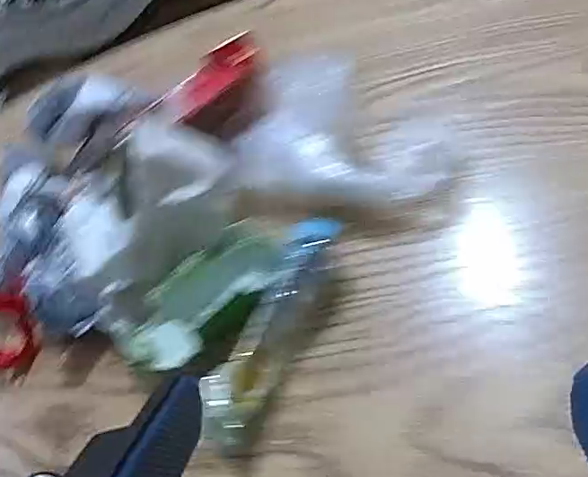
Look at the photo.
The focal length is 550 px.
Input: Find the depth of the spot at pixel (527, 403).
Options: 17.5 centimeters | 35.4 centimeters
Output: 17.5 centimeters
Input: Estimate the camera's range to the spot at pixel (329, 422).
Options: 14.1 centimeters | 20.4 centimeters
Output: 20.4 centimeters
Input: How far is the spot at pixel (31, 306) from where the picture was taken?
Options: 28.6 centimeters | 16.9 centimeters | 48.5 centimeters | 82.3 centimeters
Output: 28.6 centimeters
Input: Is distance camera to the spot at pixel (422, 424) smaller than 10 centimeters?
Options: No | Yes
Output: No
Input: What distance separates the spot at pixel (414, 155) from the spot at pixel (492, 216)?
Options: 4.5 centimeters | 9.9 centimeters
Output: 4.5 centimeters
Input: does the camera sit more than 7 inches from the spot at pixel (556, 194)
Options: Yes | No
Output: Yes
